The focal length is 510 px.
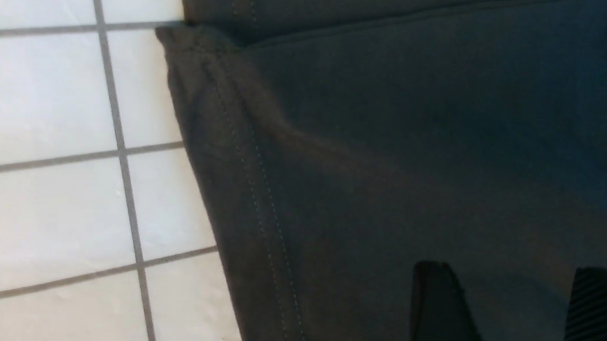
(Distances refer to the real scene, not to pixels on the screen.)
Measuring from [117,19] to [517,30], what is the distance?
15.2 cm

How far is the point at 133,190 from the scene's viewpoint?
17.0 centimetres

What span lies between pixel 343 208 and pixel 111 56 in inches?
3.73

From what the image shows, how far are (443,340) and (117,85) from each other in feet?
0.409

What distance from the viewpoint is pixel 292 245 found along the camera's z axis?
18.8cm

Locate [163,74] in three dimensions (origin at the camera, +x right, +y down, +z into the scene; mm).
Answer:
(-45, -31, 167)

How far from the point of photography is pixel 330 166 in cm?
18.8

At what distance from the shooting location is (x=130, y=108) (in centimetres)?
16.5

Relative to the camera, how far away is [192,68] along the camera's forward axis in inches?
6.65

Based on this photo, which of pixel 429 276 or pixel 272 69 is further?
pixel 272 69

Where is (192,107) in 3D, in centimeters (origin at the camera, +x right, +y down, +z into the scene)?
(-3.7, -2.1, 17.1)

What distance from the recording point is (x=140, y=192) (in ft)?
0.562

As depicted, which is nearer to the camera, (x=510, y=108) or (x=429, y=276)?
(x=429, y=276)

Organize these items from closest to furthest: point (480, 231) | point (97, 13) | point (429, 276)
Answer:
point (429, 276) → point (97, 13) → point (480, 231)

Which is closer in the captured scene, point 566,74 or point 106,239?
point 106,239

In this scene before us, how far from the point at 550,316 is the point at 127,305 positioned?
0.584 ft

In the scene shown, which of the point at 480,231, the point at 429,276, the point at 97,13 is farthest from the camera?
the point at 480,231

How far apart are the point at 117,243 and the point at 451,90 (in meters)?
0.135

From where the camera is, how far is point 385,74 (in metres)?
0.191

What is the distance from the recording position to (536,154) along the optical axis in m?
0.217

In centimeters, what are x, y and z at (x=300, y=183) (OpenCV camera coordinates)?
(-0.1, 0.5, 18.7)

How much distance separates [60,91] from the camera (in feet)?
0.517

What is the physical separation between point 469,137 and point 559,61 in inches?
2.22
